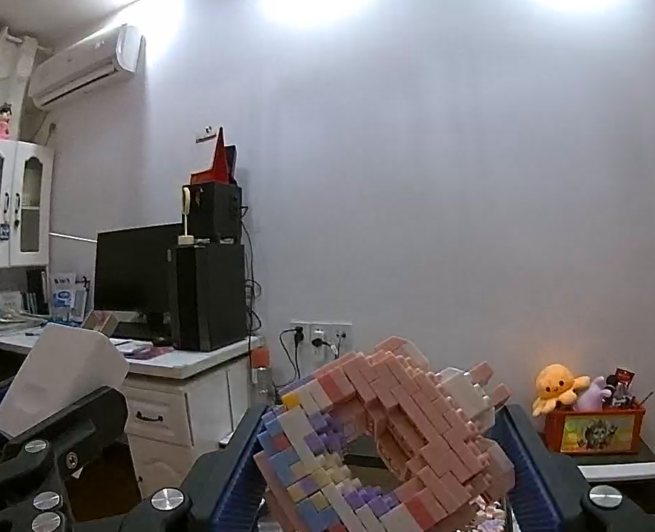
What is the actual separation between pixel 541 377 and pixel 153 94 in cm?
207.0

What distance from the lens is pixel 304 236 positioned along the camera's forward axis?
1.649 m

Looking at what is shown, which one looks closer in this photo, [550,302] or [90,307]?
[550,302]

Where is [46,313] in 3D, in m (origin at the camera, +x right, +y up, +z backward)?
(-1.604, -0.227, -2.119)

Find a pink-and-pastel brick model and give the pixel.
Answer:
(384, 457)

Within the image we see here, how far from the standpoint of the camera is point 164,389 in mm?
1223

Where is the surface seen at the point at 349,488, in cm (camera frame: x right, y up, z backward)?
(0.4, -4.6, -8.2)

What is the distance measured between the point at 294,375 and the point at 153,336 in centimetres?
57.0

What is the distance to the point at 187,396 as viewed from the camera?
121.8 cm

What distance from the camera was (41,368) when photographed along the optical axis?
130mm

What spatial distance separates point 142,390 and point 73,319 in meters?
1.059

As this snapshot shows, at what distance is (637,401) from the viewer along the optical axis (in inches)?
49.00

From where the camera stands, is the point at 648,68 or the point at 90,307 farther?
the point at 90,307

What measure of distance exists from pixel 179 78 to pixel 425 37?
3.708ft

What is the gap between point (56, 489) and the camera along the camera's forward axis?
0.078 metres

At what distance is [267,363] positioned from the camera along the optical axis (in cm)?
159.1

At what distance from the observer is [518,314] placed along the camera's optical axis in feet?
4.587

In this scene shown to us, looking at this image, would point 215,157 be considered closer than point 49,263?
Yes
